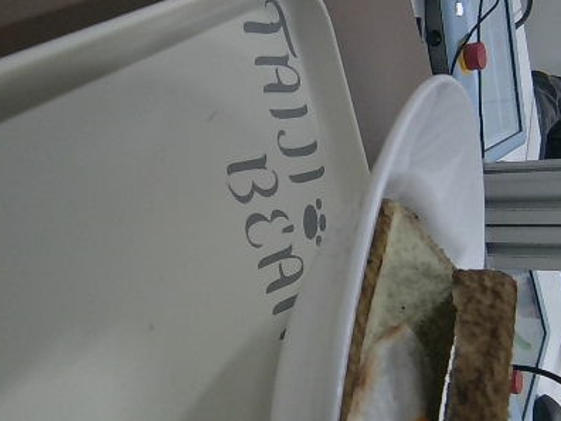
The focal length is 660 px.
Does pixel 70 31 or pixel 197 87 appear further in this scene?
pixel 197 87

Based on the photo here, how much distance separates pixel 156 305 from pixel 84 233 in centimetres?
3.8

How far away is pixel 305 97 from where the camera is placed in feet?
0.943

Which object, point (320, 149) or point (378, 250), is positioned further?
point (320, 149)

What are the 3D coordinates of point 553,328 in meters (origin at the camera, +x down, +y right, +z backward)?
(0.187, 0.434, -1.067)

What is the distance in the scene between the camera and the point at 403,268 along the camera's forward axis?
0.649 ft

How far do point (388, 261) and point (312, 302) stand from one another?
0.026 meters

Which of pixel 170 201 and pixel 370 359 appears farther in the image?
pixel 170 201

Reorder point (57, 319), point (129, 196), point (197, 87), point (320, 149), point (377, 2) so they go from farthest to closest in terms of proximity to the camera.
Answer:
point (377, 2), point (320, 149), point (197, 87), point (129, 196), point (57, 319)

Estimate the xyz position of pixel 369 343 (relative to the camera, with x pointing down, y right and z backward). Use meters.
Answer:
(0.037, 0.024, -0.184)

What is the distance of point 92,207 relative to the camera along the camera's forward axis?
191 millimetres

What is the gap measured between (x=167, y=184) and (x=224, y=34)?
0.210ft

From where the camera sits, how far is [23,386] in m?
0.170

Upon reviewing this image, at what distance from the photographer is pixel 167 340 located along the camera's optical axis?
0.707ft

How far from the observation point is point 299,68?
284 mm

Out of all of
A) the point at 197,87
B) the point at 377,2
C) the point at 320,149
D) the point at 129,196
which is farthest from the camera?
the point at 377,2

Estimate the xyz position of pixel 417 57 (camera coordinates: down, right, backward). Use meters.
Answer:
(-0.093, 0.083, -0.402)

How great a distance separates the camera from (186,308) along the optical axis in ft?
0.731

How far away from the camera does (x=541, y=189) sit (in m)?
0.429

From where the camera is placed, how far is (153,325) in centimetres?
21.0

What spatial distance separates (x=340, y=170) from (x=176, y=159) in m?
0.111

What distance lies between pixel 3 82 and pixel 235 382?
137mm
